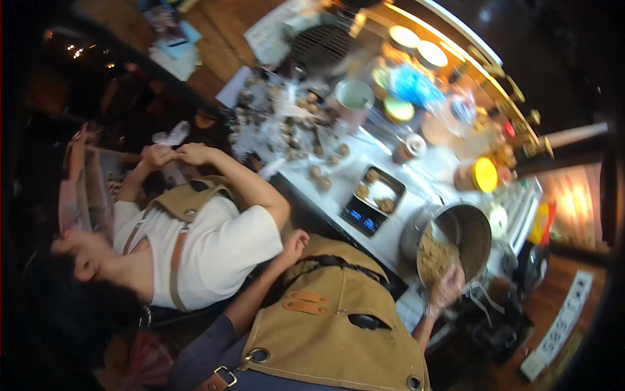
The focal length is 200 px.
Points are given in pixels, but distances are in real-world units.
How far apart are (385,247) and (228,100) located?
2.388 ft

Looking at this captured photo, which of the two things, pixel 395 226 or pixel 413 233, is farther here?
pixel 395 226

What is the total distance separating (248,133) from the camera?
0.620m

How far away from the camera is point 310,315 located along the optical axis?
0.245 m

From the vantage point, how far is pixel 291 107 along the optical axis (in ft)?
1.680

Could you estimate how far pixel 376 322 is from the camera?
0.242 m

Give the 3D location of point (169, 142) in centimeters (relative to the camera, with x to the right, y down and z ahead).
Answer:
(-34.8, -13.1, 38.4)

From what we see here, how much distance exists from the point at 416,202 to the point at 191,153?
2.145 ft

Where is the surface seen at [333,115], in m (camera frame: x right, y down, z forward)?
(0.063, -0.238, 0.556)

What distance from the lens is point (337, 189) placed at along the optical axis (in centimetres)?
61.3

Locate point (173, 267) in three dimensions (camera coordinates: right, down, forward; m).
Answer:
(-0.240, 0.125, 0.269)

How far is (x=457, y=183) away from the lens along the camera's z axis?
1.803ft

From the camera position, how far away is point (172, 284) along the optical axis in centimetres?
25.4

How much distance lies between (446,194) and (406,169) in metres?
0.175

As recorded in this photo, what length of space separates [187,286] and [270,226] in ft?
0.653

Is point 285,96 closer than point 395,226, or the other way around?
point 285,96

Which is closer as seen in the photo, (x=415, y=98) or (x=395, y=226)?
(x=415, y=98)

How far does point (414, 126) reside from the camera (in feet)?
1.730

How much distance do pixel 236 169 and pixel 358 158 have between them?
0.319 metres

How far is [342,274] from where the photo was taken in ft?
1.205

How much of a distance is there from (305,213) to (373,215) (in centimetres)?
24.4
